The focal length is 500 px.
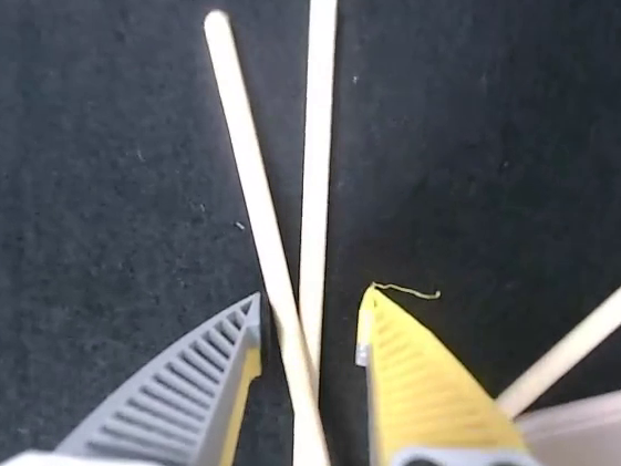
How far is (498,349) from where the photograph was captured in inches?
5.00

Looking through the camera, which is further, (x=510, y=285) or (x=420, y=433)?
(x=510, y=285)

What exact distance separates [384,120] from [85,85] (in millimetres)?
71

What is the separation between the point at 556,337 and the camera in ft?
0.418

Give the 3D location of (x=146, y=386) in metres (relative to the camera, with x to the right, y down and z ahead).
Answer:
(-0.031, 0.029, 0.093)

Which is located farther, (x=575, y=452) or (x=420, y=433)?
(x=575, y=452)

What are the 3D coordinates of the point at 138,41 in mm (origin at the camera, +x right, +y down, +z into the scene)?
(-40, -45, 117)

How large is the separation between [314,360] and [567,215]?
0.230 ft

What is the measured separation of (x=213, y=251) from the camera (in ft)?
0.402

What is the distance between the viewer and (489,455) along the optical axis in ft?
0.255

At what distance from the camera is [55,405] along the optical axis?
12.6cm

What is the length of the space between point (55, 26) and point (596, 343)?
0.151 metres

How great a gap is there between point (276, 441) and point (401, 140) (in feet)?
0.266

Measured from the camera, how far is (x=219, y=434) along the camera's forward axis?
0.092 m

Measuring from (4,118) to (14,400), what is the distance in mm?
70

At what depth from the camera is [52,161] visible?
0.120 meters

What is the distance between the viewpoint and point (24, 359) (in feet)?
0.409

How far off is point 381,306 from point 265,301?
0.029 meters

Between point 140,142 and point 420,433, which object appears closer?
point 420,433

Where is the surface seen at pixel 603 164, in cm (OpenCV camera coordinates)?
(6.9, -1.6, 12.2)

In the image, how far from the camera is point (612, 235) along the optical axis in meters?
0.124
